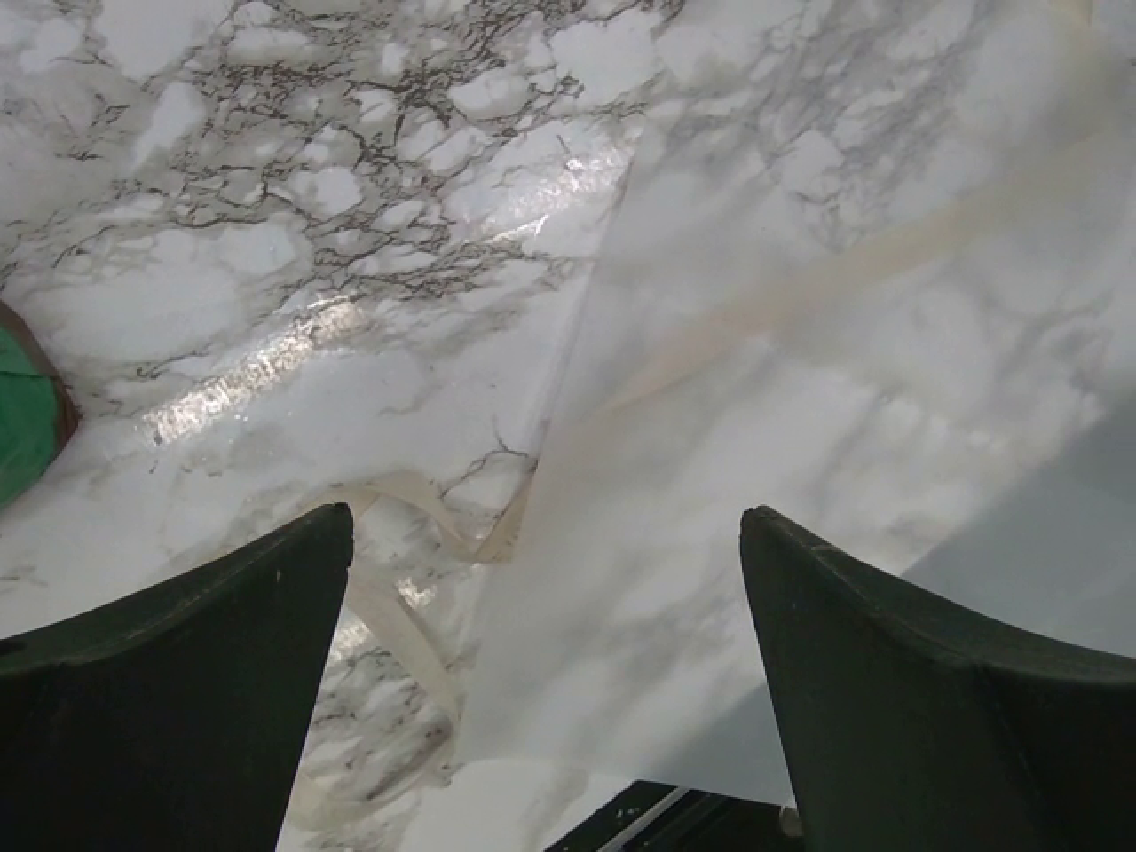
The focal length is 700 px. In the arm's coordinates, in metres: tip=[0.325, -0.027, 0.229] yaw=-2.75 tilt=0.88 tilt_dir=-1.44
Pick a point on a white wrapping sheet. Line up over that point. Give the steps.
White wrapping sheet: pixel (861, 306)
Going straight down, the gripper lands at: (437, 456)
Gap right in the image ≈ 0.254 m
Gap up in the image ≈ 0.084 m
Image right, in the arm's axes = (cos(yaw), sin(yaw)) = (cos(-2.75), sin(-2.75)) = (-0.924, -0.382)
Image up, in the arm's axes = (-sin(yaw), cos(yaw)) = (0.382, -0.924)
Move = gap right × image right + gap up × image up = 0.254 × (-0.924, -0.382) + 0.084 × (0.382, -0.924) = (-0.203, -0.175) m
Goal = tip + move = (0.325, -0.027) + (-0.203, -0.175) = (0.122, -0.202) m
Length of the move = √((-0.203)² + (-0.175)²) = 0.268 m
Lined up to begin with (within 0.02 m)? 0.268 ≥ 0.02, so no
